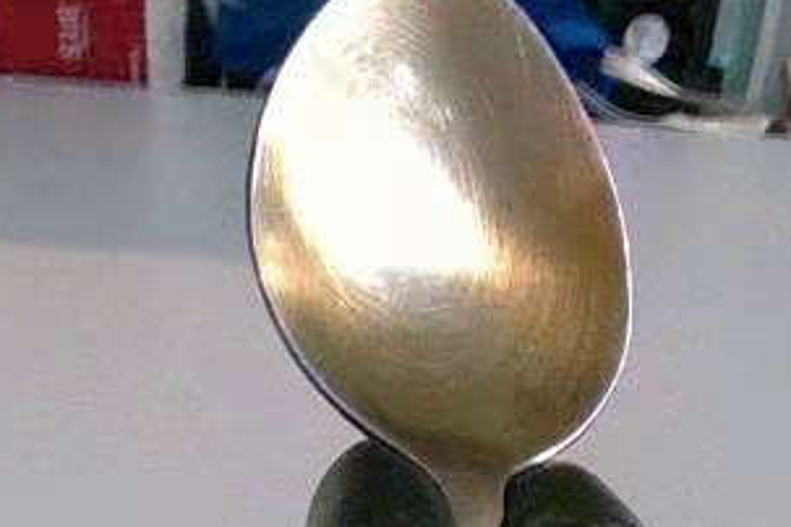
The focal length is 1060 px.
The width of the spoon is five centimetres.
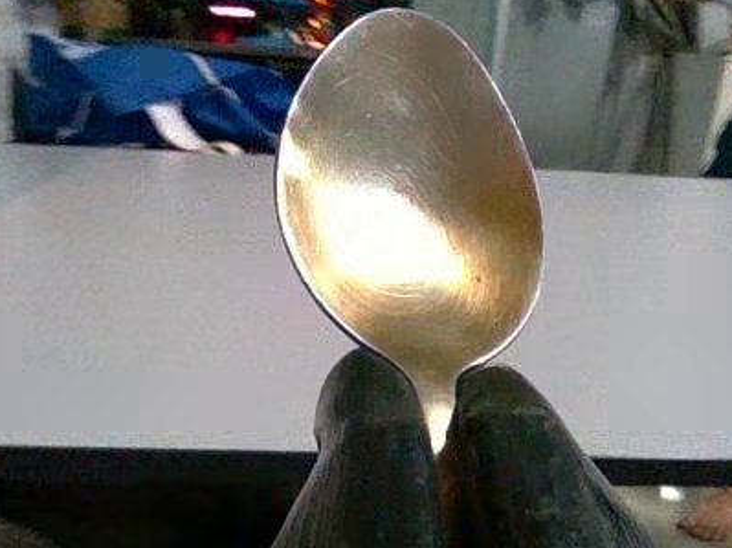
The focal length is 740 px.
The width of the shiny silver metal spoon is five centimetres.
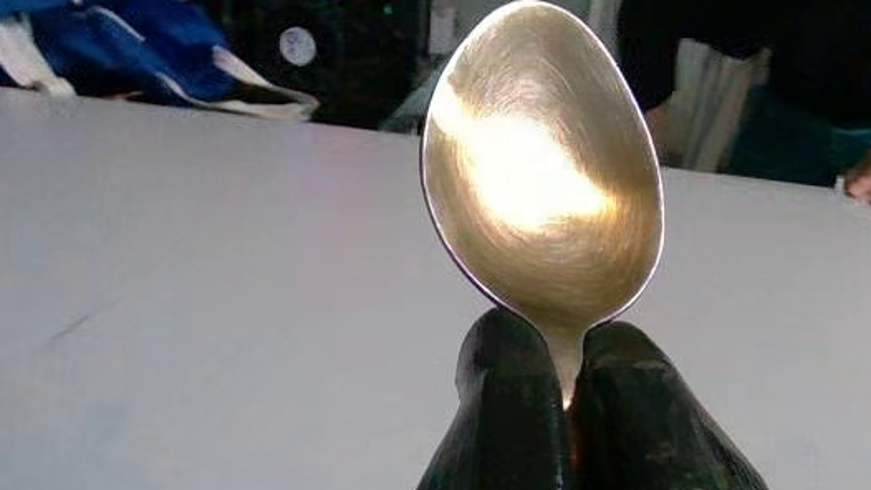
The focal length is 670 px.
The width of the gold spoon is five centimetres.
